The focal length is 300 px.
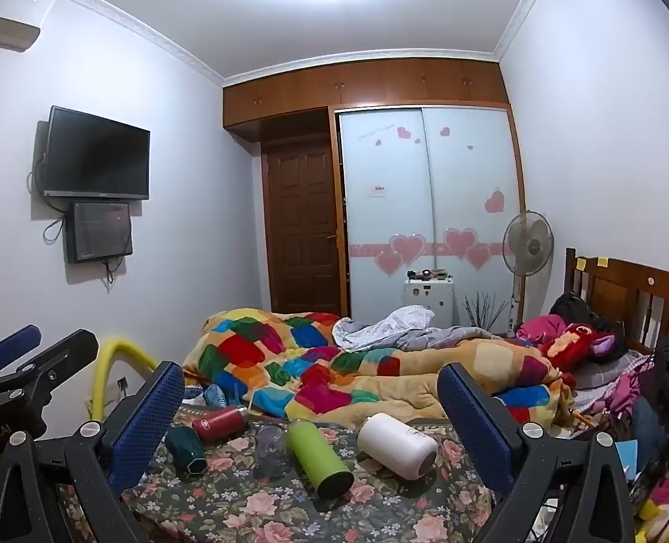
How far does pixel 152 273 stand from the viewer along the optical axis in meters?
1.619

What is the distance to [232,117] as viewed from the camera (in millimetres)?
2438

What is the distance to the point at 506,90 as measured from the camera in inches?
77.07

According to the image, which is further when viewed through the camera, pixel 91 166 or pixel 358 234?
pixel 358 234

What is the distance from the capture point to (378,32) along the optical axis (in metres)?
1.797

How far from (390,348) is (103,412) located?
147.3 centimetres

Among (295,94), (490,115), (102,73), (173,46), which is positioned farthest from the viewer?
(295,94)

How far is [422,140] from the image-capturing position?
220.5 centimetres

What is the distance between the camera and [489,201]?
2.154 metres

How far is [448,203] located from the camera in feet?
7.318

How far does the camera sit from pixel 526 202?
2069 mm

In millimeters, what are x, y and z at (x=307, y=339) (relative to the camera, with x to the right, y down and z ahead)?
(-114, 297, 1285)

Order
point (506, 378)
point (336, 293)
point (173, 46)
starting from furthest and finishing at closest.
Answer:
point (336, 293) > point (173, 46) > point (506, 378)

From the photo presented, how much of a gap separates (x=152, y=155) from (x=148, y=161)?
173 millimetres

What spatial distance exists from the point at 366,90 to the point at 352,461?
100.23 inches

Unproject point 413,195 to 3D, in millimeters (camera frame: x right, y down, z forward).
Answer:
(629, -599, 2288)

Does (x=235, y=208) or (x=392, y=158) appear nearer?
(x=392, y=158)

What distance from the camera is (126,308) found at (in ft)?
4.537

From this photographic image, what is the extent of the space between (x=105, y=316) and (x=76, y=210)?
1.878 feet

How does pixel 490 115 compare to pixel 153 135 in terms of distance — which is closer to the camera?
pixel 153 135

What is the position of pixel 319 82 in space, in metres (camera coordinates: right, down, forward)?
(-0.094, -1.645, 2.255)

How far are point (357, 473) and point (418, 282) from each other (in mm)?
1711

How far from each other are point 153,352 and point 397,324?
56.61 inches
